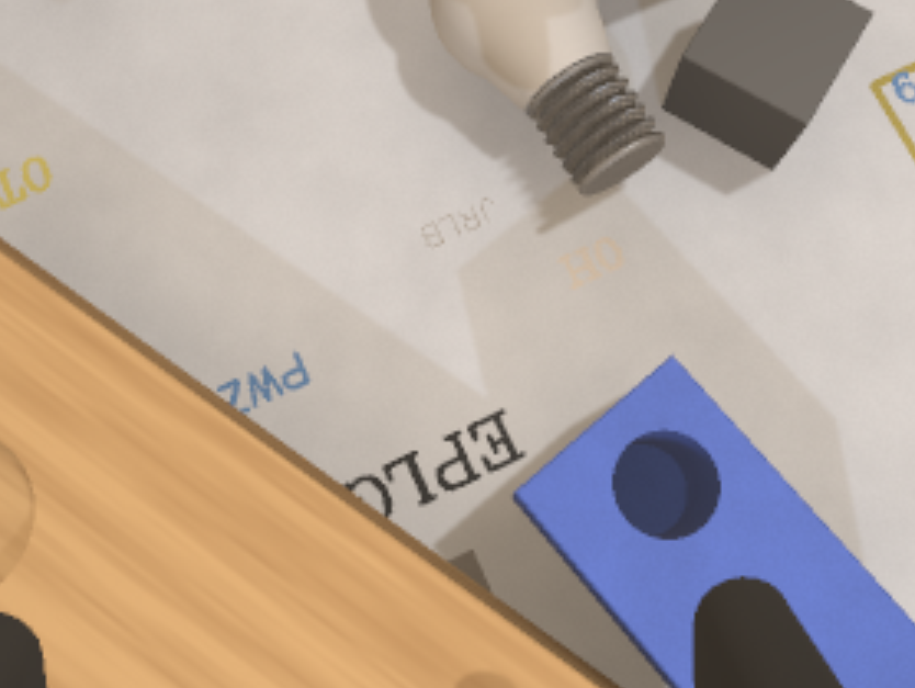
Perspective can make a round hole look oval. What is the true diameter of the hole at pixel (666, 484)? Approximately 0.02 m.
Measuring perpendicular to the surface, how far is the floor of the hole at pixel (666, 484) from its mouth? Approximately 0.04 m.
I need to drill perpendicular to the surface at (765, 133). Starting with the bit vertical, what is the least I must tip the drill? Approximately 90 degrees.
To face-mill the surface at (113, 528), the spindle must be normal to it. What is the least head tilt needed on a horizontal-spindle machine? Approximately 90 degrees.
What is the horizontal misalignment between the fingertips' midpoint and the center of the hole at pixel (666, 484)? Approximately 0.06 m.
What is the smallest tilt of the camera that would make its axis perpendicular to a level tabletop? Approximately 10 degrees.
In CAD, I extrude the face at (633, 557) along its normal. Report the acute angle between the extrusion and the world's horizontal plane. Approximately 90 degrees.
